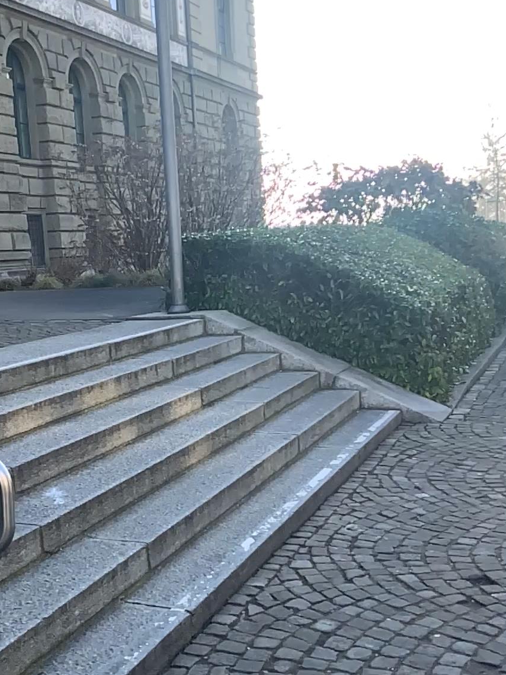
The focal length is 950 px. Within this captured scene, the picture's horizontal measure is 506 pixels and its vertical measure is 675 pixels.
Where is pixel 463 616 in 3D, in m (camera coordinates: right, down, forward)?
(0.83, 1.10, 3.77)

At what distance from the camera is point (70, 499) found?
166 inches

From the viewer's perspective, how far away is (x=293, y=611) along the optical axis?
3833mm

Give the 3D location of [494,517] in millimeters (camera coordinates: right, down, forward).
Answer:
(1246, 932, 4943)

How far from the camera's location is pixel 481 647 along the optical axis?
348cm

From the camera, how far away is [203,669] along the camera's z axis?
3311mm

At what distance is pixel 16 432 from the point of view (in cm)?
470

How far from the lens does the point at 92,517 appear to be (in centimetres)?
425

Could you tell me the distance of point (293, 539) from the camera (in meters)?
4.65

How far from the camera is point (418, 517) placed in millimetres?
4991

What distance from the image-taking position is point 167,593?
3794mm
